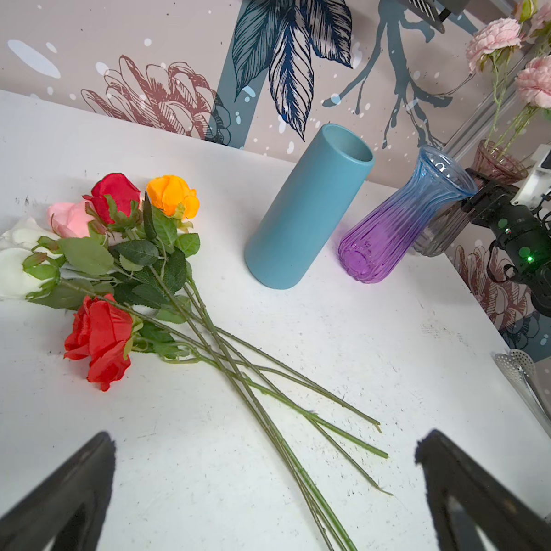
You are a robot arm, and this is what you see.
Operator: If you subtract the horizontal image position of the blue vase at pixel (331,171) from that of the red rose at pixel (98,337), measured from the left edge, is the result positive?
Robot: no
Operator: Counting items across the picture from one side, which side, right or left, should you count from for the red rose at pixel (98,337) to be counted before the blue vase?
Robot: left
